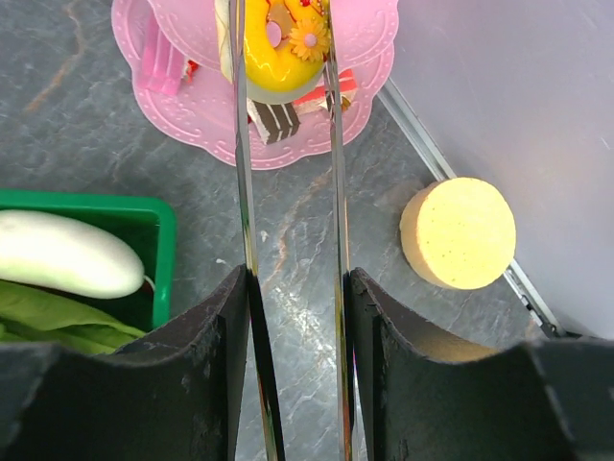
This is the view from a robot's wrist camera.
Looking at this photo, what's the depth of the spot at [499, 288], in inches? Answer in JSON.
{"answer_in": 16.0}
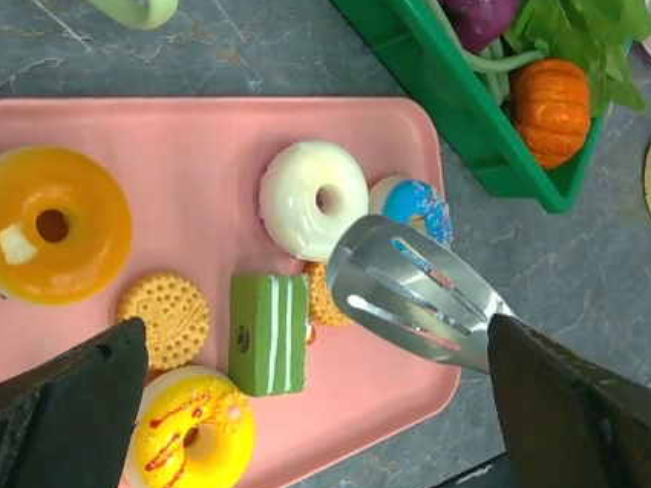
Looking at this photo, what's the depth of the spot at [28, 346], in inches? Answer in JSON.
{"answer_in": 10.5}
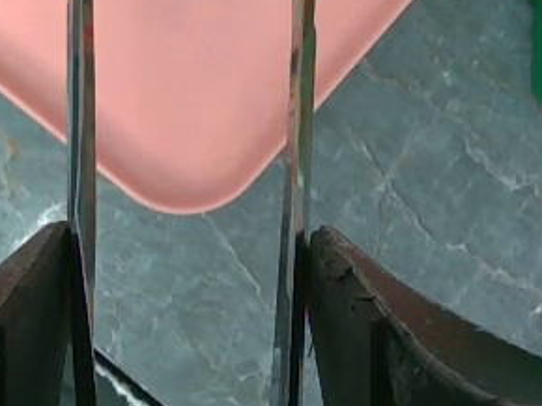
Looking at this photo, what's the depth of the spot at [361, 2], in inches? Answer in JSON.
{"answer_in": 11.6}
